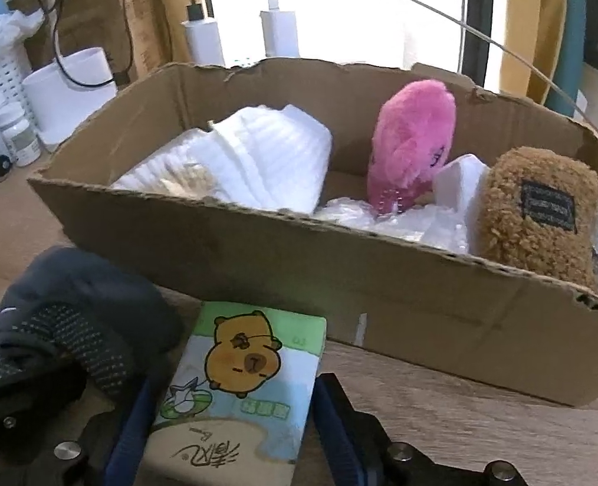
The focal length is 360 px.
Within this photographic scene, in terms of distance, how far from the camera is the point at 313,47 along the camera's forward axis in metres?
1.826

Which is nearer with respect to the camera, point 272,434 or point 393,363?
point 272,434

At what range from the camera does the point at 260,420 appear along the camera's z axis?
9.5 cm

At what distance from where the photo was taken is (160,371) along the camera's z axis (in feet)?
0.404

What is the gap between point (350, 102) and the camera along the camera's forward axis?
0.189 m

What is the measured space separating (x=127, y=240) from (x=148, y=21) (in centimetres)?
42.8

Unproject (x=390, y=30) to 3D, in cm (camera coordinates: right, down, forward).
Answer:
(51.3, -108.7, 160.3)

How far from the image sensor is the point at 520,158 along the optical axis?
4.89 inches

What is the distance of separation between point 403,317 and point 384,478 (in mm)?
50

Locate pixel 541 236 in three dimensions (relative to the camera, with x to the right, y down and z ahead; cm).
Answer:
(8.6, -0.5, 10.8)

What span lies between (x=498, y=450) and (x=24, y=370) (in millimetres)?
181

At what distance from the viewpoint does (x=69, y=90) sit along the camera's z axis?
286 millimetres

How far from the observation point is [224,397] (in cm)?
10.0

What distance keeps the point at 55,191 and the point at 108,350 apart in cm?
6.8

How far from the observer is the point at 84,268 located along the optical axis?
14.6 cm

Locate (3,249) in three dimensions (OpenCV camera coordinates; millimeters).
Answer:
(-201, -2, 190)

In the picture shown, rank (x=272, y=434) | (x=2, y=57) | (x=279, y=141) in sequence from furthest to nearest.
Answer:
(x=2, y=57), (x=279, y=141), (x=272, y=434)

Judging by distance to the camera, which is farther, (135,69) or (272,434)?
(135,69)

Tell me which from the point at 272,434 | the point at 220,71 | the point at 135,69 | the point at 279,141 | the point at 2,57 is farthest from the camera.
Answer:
the point at 135,69

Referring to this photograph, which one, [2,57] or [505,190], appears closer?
[505,190]

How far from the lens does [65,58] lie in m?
0.289

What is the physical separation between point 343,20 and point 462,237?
1909mm

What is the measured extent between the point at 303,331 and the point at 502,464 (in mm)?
76
